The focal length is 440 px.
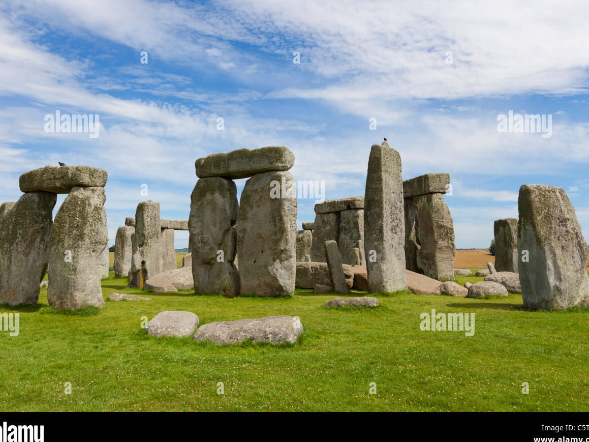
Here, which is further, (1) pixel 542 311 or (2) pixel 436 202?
(2) pixel 436 202

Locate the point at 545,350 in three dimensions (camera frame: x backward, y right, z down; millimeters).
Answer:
(-7469, 4216, 2167)

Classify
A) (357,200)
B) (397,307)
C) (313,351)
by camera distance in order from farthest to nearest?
(357,200) > (397,307) > (313,351)

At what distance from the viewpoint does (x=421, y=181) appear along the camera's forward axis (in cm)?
2173

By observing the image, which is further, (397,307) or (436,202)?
(436,202)

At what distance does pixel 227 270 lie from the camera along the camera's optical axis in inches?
645

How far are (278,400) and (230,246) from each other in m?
11.4

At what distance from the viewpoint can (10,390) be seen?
601cm

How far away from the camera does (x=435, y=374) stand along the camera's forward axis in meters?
6.31

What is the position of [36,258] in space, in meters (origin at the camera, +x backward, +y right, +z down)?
(-12.39, -7.15, 1.03)

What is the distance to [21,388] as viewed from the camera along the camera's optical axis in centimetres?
608

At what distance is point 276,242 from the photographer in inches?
596

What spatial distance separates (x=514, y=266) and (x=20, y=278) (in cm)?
2055

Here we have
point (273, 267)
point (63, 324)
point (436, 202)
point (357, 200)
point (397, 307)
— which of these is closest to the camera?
point (63, 324)

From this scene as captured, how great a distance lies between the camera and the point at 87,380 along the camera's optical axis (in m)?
6.29

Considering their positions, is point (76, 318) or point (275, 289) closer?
point (76, 318)

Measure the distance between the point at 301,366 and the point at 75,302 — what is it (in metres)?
7.19

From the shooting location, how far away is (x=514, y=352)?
24.3 ft

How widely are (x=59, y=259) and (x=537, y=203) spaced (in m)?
12.0

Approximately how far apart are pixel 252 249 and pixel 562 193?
31.3 ft

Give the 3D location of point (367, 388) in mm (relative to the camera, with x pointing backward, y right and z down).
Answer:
(-5806, 946, 2180)

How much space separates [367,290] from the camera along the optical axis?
16979 millimetres

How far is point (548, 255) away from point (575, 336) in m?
2.75
